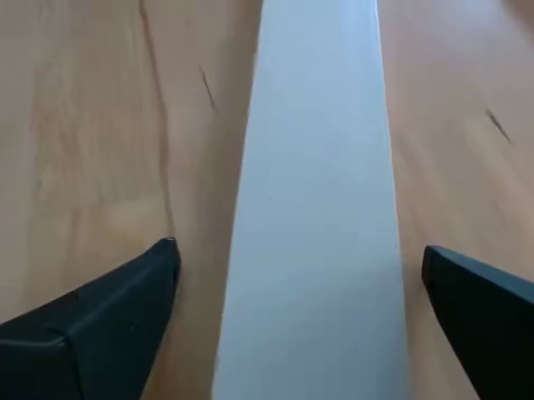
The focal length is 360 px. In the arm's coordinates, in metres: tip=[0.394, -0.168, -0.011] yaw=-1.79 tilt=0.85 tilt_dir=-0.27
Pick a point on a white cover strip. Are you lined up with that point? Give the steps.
White cover strip: pixel (315, 211)
Spot straight below the gripper: (304, 262)
Error right in the picture ≈ 0.003 m
Error up in the picture ≈ 0.015 m
Picture right, in the arm's axes = (cos(yaw), sin(yaw)) = (cos(-1.79), sin(-1.79)) = (-0.217, -0.976)
Picture up, in the arm's axes = (-sin(yaw), cos(yaw)) = (0.976, -0.217)
Move = error right * picture right + error up * picture up = 0.003 * (-0.217, -0.976) + 0.015 * (0.976, -0.217) = (0.014, -0.006) m
Target = tip + move = (0.394, -0.168) + (0.014, -0.006) = (0.408, -0.174) m
Length of the move = sqrt(0.014^2 + (-0.006)^2) = 0.015 m
Lined up (within 0.02 m)? 0.015 < 0.02, so yes
